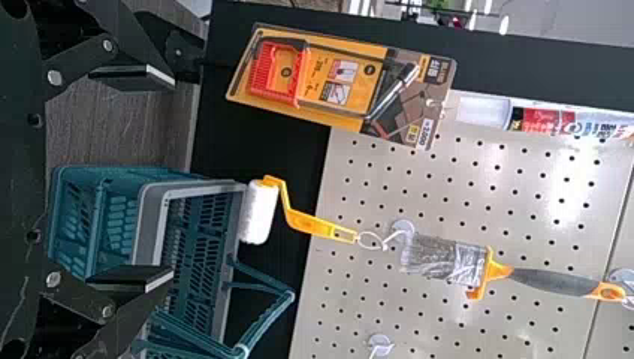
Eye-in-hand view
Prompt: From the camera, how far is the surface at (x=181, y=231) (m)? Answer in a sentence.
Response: Along the camera's viewing axis, the surface at (x=181, y=231) is 0.546 meters out.

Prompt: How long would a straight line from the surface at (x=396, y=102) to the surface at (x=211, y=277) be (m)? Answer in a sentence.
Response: Measured point to point, the surface at (x=396, y=102) and the surface at (x=211, y=277) are 0.399 meters apart.

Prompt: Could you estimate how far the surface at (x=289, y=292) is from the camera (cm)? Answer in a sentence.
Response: The z-distance from the camera to the surface at (x=289, y=292) is 49.3 centimeters.

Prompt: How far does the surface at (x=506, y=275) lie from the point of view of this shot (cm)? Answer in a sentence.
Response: In camera coordinates, the surface at (x=506, y=275) has a depth of 36.9 centimeters.

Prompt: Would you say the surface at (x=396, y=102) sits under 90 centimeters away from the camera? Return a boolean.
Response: true

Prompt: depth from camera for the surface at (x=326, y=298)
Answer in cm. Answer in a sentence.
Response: The camera sees the surface at (x=326, y=298) at a depth of 51.0 centimeters.

